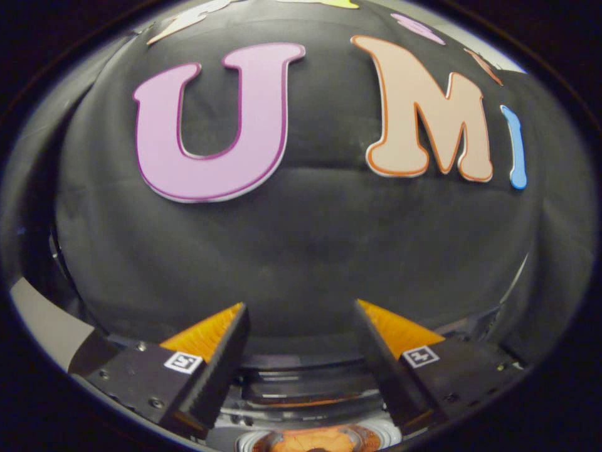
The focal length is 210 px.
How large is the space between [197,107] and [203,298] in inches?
14.96

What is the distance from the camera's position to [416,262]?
0.330m

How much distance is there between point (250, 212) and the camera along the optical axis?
0.289 metres

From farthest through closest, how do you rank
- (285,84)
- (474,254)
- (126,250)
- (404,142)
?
(474,254) → (126,250) → (404,142) → (285,84)

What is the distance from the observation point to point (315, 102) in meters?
0.244

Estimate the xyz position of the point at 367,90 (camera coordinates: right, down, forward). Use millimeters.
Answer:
(100, -241, 238)

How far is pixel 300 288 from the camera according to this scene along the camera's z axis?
331 mm

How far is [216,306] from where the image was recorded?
337 millimetres

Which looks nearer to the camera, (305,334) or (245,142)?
(245,142)

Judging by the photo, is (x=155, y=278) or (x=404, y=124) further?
(x=155, y=278)

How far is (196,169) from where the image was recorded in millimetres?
265

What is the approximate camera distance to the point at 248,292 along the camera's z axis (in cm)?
33.1

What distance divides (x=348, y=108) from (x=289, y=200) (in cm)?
18.1

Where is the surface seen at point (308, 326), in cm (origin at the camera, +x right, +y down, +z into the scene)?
(1.5, 22.6, 35.8)

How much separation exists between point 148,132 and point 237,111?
16.6cm

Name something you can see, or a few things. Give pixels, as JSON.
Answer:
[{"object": "washing machine", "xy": [298, 383]}]

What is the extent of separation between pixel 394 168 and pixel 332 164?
95mm

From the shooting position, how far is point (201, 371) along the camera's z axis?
5.9 cm
